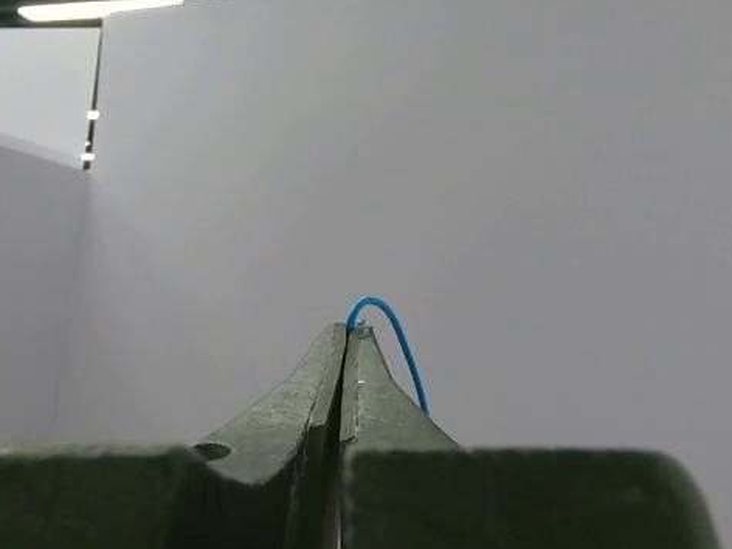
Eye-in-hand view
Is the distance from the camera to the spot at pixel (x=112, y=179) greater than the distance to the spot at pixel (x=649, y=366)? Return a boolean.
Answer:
True
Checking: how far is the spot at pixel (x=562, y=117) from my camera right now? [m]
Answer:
0.833 m.
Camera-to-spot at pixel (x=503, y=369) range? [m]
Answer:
0.841 m.
